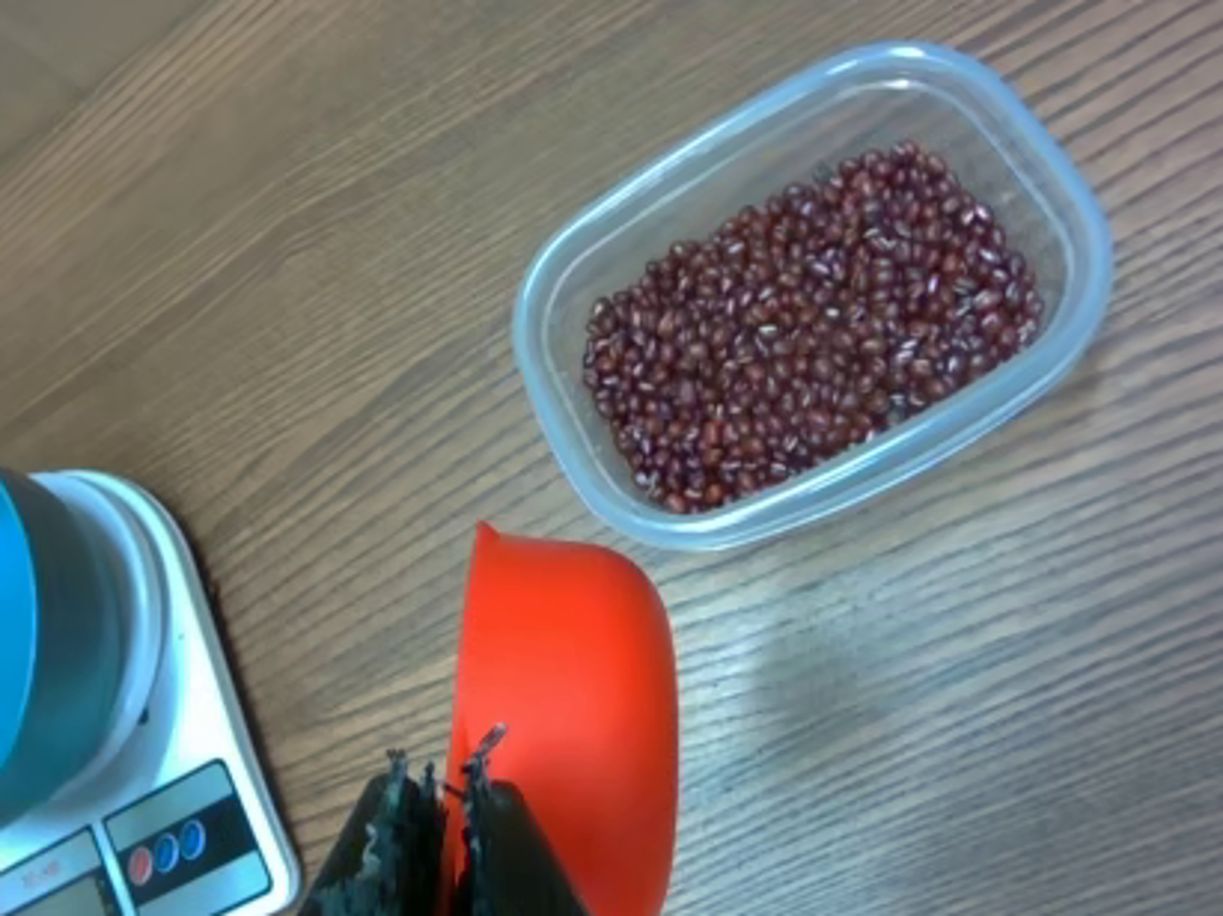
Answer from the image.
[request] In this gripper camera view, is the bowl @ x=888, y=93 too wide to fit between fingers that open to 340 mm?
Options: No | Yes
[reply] No
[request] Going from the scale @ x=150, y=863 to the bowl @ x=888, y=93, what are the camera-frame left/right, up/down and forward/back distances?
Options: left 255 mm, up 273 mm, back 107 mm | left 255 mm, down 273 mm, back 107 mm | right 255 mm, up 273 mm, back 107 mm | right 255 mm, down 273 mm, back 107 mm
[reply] right 255 mm, up 273 mm, back 107 mm
